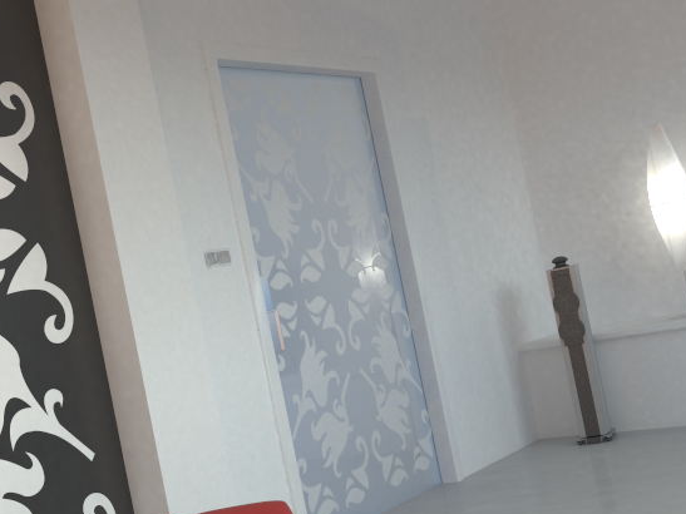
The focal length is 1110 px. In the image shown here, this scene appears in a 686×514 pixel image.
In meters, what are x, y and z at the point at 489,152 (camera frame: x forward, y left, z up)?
(7.70, -1.00, 0.72)

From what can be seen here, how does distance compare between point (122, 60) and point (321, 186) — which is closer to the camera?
point (122, 60)

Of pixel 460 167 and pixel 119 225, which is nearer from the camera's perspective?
pixel 119 225

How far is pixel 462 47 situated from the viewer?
7.65m

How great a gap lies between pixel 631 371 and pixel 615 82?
1988 millimetres

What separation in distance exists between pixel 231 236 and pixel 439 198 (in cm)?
206

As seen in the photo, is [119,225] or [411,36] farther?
[411,36]

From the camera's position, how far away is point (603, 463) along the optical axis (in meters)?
6.28

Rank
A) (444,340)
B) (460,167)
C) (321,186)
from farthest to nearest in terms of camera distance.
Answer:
(460,167)
(444,340)
(321,186)

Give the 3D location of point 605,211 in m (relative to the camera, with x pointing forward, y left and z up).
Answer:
(7.77, -1.81, 0.31)

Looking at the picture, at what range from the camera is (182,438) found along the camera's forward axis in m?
4.53

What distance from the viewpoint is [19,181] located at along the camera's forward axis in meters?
4.34

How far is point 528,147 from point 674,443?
2.51m

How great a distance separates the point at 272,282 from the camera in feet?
18.6

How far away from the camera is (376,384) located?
625 centimetres

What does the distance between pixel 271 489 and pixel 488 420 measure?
86.0 inches

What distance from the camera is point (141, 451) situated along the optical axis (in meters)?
4.45

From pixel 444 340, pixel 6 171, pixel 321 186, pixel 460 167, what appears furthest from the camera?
pixel 460 167

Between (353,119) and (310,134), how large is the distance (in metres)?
0.46

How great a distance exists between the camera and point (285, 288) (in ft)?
18.8

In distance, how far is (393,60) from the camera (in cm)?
686

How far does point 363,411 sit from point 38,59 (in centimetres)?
265

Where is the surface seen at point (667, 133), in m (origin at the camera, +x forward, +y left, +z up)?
(7.49, -2.15, 0.82)
